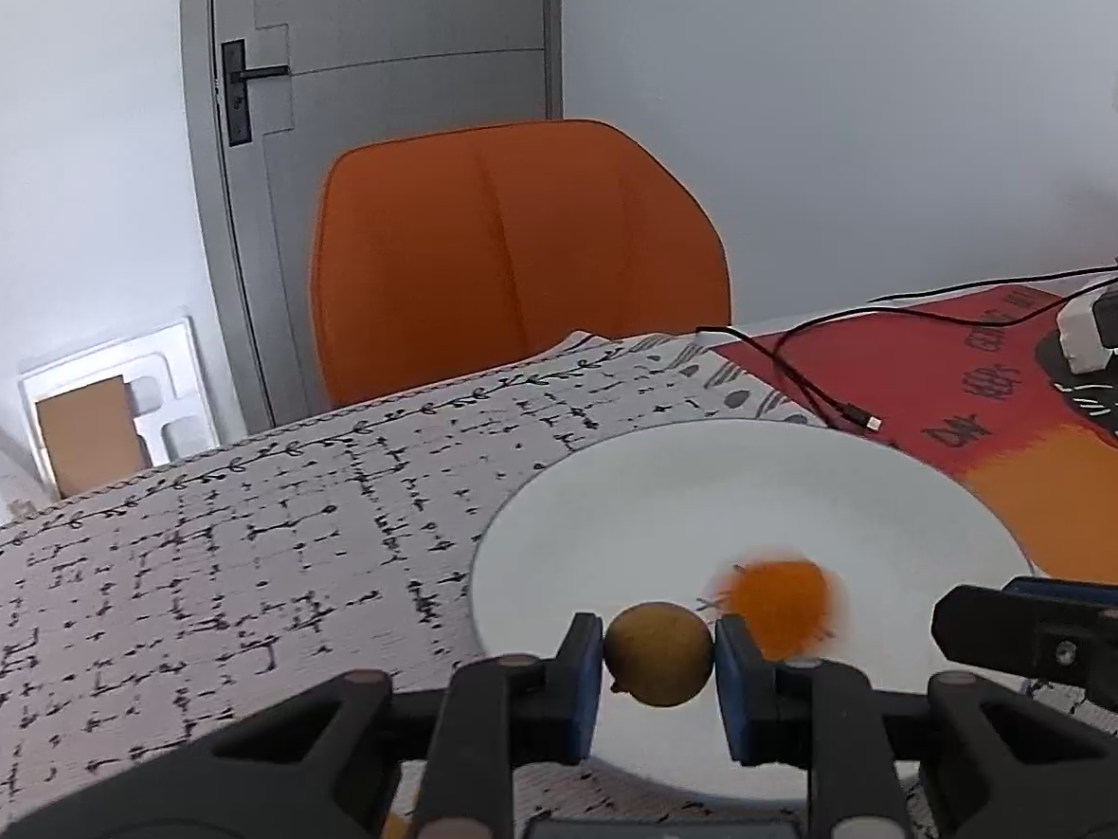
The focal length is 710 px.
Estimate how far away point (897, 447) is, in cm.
41.0
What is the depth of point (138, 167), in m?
1.099
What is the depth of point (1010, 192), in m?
0.747
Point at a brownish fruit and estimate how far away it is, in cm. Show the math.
Position in the image: (658, 653)
Opposite edges: (658, 602), (658, 707)
Apparent size = 707 - 602 = 105 px
Real size ≈ 2.1 cm
Distance from the camera = focal length * real size / apparent size = 710 * 2.1 / 105 = 14.2 cm
